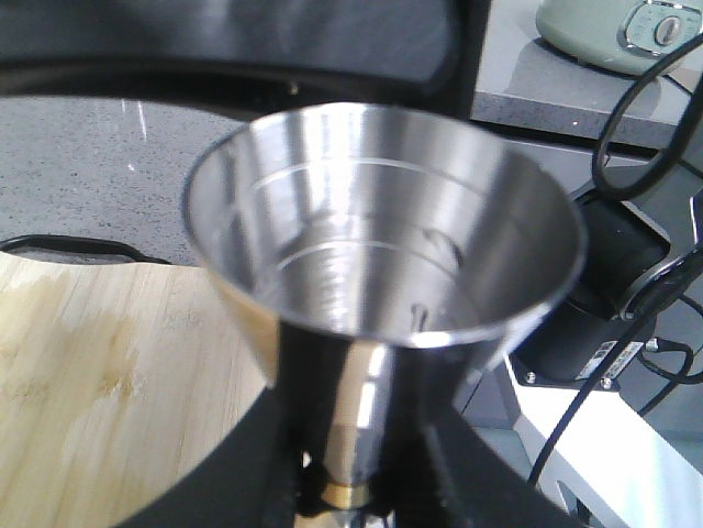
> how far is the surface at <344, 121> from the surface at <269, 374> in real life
Best guess: 0.045 m.
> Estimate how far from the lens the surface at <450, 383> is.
Around 0.066 m.
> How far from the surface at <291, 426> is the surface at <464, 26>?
Looks like 0.069 m.
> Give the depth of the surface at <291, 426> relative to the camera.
I'd estimate 0.081 m.
